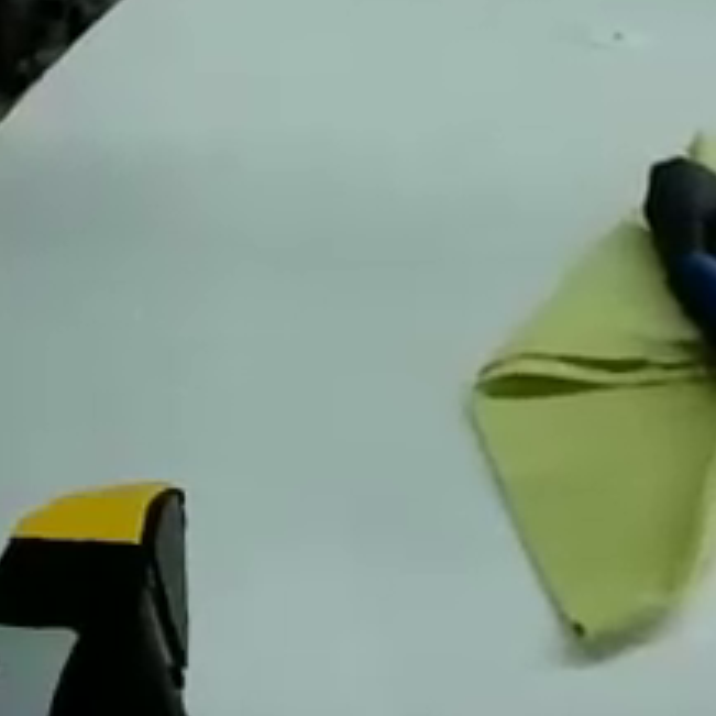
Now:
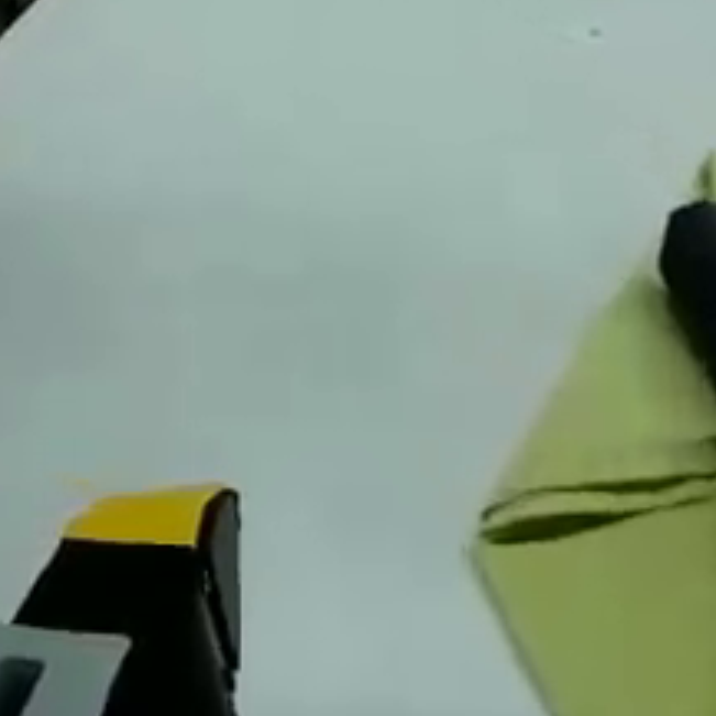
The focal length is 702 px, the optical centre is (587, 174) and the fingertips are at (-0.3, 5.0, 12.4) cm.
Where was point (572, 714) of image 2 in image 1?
[532, 528]
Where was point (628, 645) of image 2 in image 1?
[583, 478]
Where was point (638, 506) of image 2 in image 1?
[606, 380]
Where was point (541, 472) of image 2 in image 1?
[532, 345]
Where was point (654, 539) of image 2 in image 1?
[616, 407]
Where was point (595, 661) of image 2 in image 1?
[555, 487]
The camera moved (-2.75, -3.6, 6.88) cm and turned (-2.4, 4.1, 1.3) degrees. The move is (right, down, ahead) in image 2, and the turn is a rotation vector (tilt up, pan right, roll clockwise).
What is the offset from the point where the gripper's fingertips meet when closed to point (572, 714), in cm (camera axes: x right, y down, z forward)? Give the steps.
Same point in image 1: (532, 528)
Lens distortion: too large to triangulate
Estimated depth ~ 14.7 cm
Right of the camera ~ -0.4 cm
Down from the camera ~ 14.5 cm
From the fingertips = (right, down, depth) - fingertips = (-0.4, 14.5, 14.7) - (-0.3, 5.0, 12.4) = (-0.1, 9.5, 2.3) cm
Between the fingers? no
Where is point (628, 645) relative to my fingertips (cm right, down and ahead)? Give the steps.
Same point in image 1: (583, 478)
Lens distortion: too large to triangulate
Estimated depth ~ 16.8 cm
Right of the camera ~ 1.2 cm
Down from the camera ~ 13.5 cm
From the fingertips = (right, down, depth) - fingertips = (1.2, 13.5, 16.8) - (-0.3, 5.0, 12.4) = (1.5, 8.5, 4.4) cm
Between the fingers? no
